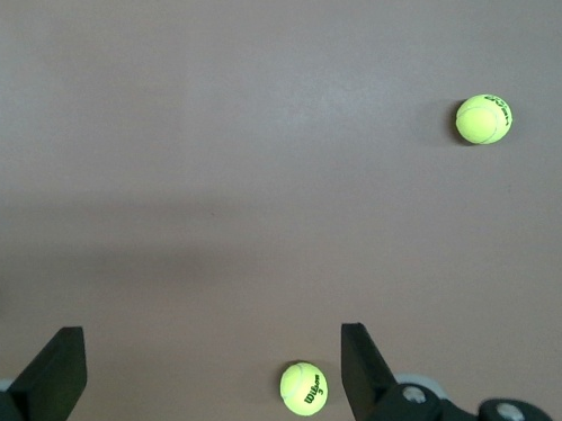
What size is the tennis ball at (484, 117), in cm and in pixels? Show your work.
Actual size ≈ 6.4 cm
Endpoints: (484, 95), (484, 143)
Size in the image = 143 − 95 = 48 px
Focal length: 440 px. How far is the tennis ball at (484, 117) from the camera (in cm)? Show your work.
Depth = focal length × actual size / size in the image = 440 × 6.4 / 48 = 58.7 cm
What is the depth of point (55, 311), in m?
0.665
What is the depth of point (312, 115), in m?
0.626
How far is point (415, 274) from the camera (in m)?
0.640
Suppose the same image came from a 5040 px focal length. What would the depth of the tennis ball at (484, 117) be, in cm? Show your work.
Depth = focal length × actual size / size in the image = 5040 × 6.4 / 48 = 672.0 cm
